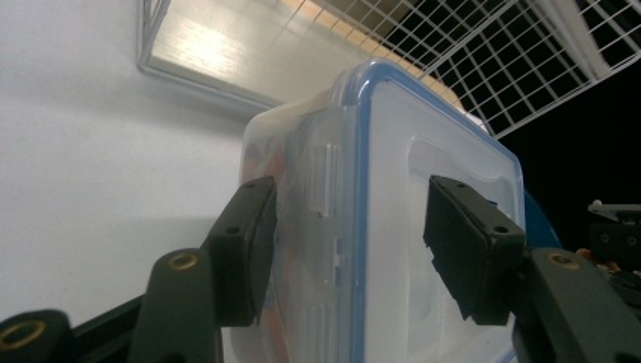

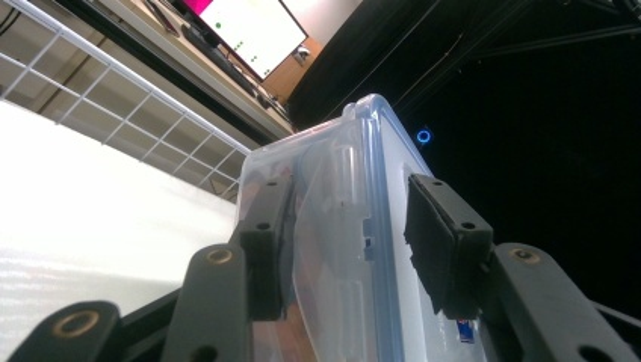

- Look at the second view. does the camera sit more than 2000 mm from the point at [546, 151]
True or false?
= False.
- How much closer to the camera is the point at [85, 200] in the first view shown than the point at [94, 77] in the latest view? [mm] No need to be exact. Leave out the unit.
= 981
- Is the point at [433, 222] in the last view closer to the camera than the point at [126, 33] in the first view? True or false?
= True.
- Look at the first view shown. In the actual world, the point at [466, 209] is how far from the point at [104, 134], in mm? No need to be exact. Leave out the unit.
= 182
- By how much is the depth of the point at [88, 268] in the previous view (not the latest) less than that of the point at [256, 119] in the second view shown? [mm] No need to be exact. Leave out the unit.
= 1408
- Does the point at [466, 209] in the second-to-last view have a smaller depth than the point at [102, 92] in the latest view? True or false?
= True.
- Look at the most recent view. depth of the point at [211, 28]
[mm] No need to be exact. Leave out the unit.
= 1471
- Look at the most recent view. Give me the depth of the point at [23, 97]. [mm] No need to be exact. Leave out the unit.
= 1083
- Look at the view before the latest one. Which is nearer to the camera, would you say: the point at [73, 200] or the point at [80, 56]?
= point at [73, 200]
